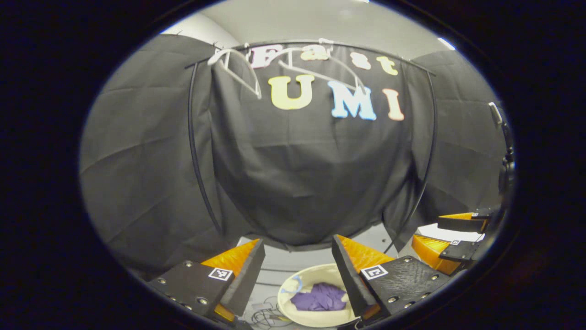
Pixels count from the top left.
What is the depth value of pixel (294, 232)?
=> 97.0 centimetres
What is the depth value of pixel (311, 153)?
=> 82.9 centimetres
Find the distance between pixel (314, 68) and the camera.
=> 83.3 centimetres
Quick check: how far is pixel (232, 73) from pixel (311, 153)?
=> 95.7 centimetres
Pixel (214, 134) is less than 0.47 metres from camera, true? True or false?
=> false
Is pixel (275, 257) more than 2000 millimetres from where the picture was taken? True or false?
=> false
